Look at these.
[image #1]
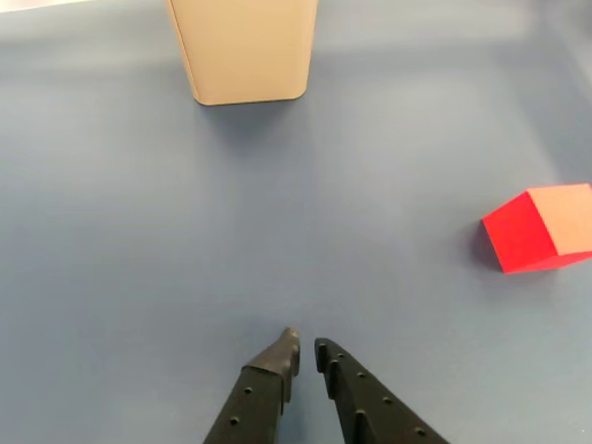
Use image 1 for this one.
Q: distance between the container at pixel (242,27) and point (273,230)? 4.2 inches.
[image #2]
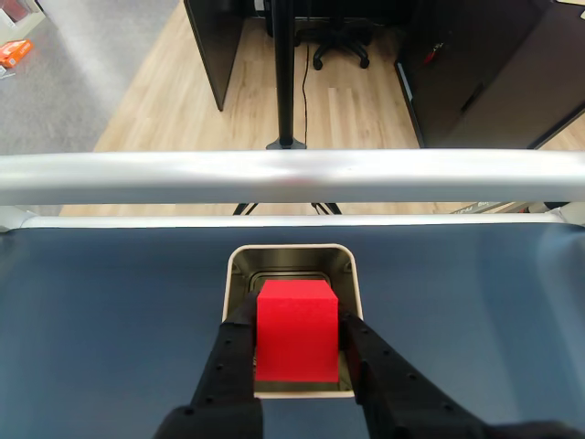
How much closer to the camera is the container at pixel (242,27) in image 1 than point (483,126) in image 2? 35.0 inches.
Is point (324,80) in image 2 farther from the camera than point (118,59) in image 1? Yes.
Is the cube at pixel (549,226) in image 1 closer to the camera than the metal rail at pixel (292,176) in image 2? Yes.
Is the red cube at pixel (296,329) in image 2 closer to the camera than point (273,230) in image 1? Yes.
